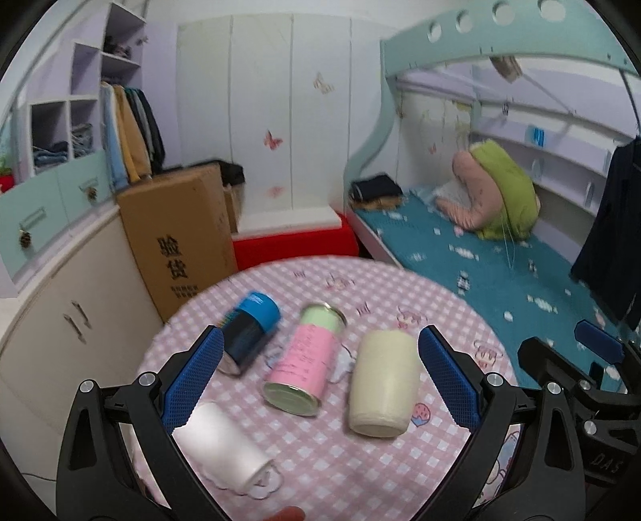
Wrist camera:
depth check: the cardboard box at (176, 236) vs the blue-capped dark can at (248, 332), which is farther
the cardboard box
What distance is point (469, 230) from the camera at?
approximately 127.8cm
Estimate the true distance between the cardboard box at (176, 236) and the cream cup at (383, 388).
approximately 99.6cm
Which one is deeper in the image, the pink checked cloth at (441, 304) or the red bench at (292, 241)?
the red bench
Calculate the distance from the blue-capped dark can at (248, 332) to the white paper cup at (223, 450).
approximately 15.5cm
